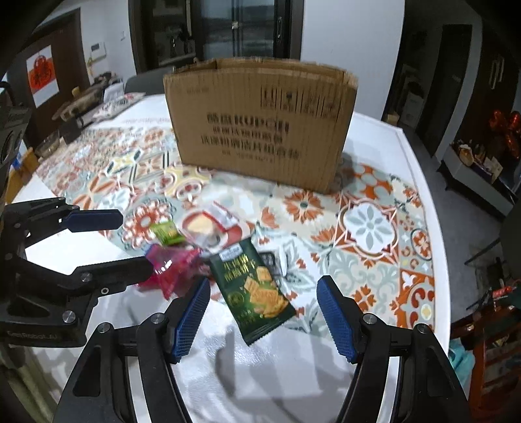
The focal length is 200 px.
With the gripper opened to 0.11 m, will the green cracker packet @ (x=259, y=307) fit between the fingers?
A) Yes
B) No
A) Yes
which is nearer, the cardboard box @ (x=274, y=119) or the green cracker packet @ (x=259, y=307)
A) the green cracker packet
B) the cardboard box
A) the green cracker packet
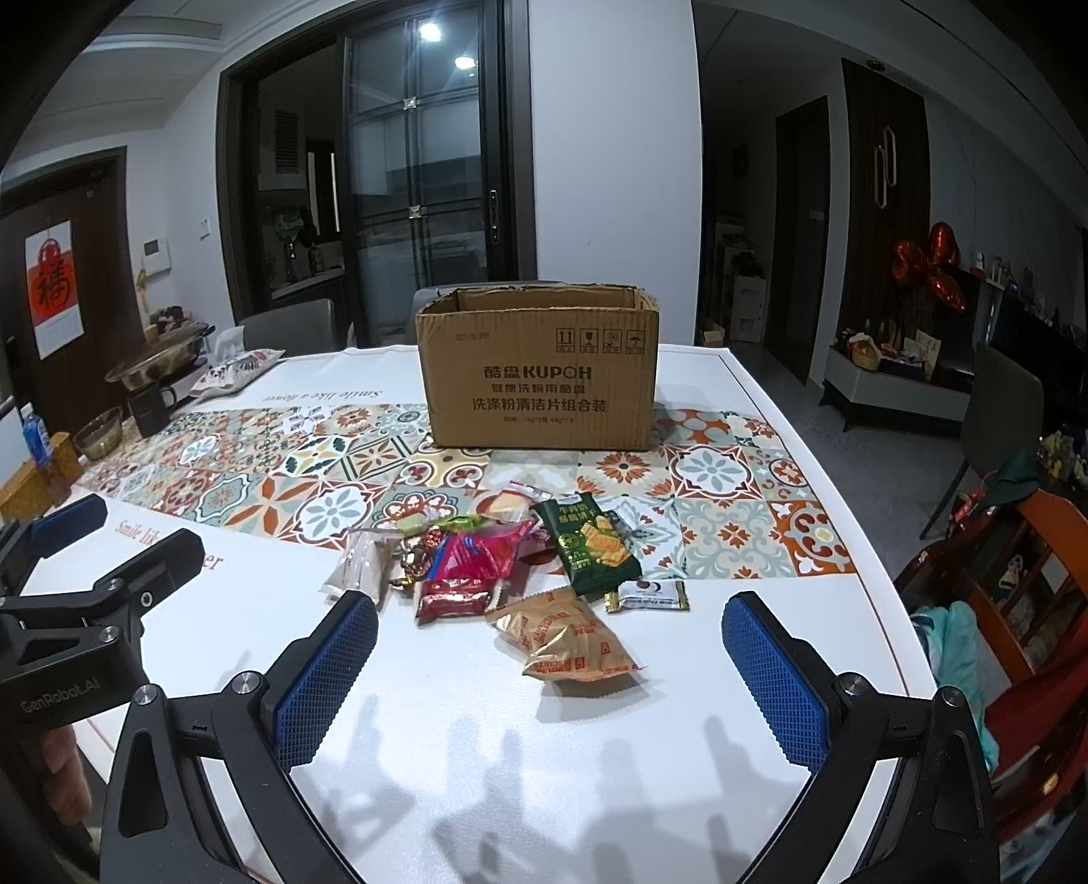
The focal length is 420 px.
With the gripper opened to 0.4 m, will the cardboard box @ (x=523, y=366) fit between the fingers?
A) Yes
B) No
A) Yes
